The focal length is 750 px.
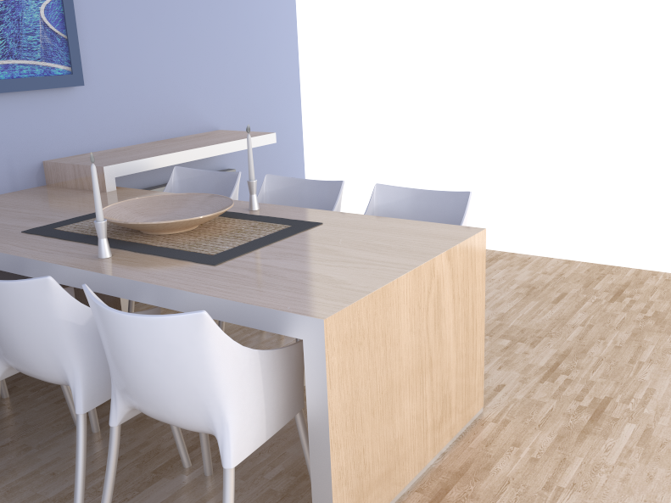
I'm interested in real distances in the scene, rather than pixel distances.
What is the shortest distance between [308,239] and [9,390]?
1.55 metres

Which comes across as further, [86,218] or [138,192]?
[138,192]

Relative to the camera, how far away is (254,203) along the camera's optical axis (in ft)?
10.1

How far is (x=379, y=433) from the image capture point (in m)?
2.18

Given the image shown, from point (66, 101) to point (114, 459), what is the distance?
2338 mm

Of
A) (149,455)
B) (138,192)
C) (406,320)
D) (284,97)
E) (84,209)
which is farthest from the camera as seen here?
(284,97)

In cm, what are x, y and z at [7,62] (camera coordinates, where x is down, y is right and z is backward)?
(-88, -152, -352)

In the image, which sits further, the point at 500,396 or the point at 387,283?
the point at 500,396

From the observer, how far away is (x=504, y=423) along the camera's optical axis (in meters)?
2.76

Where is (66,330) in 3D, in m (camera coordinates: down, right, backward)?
(0.22, -0.76, -2.14)

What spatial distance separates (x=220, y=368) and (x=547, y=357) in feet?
6.27

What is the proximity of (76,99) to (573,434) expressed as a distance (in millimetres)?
2915

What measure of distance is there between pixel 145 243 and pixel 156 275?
0.39 m

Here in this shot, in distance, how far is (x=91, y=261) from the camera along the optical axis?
8.05 ft

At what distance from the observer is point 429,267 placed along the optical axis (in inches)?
91.3

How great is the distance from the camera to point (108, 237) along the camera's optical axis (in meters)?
2.75

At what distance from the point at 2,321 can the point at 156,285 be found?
0.45 m

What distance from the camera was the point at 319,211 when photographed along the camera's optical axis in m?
3.02

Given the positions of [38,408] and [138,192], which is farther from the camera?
[138,192]

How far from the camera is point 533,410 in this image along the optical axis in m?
2.83

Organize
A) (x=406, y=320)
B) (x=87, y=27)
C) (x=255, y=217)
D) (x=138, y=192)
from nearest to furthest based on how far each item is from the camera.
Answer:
(x=406, y=320) < (x=255, y=217) < (x=138, y=192) < (x=87, y=27)

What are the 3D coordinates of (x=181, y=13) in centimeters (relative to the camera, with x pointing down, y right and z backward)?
(-140, -90, -446)

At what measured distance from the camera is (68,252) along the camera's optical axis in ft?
8.45
